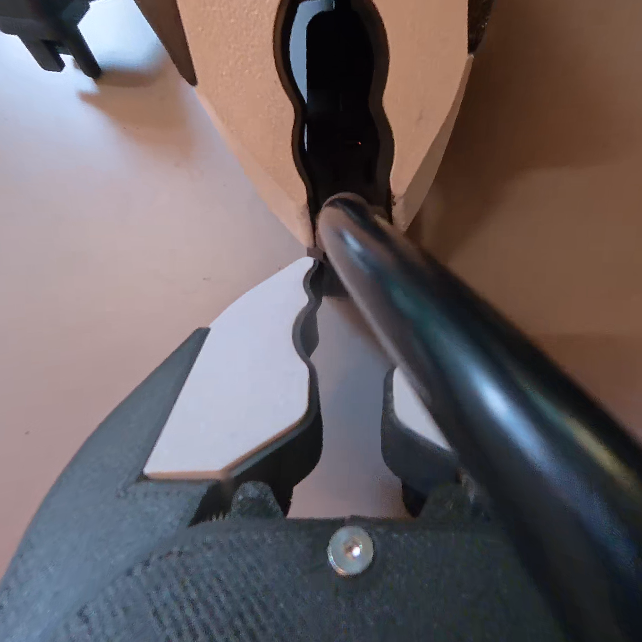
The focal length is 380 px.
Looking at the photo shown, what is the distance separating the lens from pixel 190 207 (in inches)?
7.08

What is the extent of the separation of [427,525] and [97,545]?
4.6 cm

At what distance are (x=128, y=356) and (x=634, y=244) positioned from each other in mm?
237

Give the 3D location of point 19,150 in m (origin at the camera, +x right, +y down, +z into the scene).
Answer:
(-0.141, -0.082, 0.187)

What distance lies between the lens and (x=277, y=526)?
0.182 feet

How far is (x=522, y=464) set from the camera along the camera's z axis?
45 millimetres

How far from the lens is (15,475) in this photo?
191 millimetres

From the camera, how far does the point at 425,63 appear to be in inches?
3.63

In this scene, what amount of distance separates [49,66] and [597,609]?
0.813 feet

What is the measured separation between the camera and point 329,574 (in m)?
0.05

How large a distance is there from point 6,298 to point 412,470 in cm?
20.2

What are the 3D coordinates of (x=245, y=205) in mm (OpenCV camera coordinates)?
(-34, -55, 177)

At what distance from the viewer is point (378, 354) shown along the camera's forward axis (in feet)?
0.57

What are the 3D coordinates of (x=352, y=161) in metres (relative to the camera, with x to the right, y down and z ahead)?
(0.013, -0.065, 0.147)

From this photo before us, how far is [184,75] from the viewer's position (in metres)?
0.09

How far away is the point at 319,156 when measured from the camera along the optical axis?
5.89 inches

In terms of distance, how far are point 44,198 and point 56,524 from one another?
0.18 m

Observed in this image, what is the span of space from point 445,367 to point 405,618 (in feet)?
0.10
